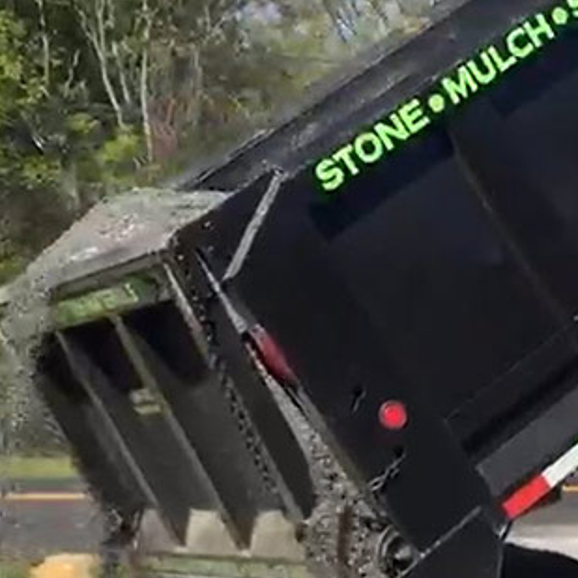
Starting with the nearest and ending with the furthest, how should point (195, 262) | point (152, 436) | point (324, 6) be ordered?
point (195, 262) → point (152, 436) → point (324, 6)

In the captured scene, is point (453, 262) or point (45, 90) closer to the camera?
point (453, 262)

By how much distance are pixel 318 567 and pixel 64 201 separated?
3310cm

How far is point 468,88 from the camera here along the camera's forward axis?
597 cm

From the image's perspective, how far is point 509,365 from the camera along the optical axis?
601cm

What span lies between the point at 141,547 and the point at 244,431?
1.17 meters

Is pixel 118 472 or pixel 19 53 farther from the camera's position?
pixel 19 53

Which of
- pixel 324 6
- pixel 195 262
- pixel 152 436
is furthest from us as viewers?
pixel 324 6

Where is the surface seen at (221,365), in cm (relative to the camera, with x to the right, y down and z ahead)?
(-17, 20, 576)

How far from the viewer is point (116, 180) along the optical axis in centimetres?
3722

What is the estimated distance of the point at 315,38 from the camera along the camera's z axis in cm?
4058

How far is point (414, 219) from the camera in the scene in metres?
5.90

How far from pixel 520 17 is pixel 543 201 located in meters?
0.50

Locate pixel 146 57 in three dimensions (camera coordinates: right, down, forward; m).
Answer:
(-2.67, -4.35, 42.01)

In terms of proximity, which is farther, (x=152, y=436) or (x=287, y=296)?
(x=152, y=436)

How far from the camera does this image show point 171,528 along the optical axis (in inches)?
268

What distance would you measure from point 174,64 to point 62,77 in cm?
356

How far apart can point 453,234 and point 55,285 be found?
1.22 metres

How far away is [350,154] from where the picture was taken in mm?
5799

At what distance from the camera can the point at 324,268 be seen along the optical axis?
5699 millimetres

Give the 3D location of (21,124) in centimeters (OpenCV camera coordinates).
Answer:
(-520, -320, 4355)

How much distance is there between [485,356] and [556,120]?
69 centimetres

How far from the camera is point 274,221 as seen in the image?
18.5 ft
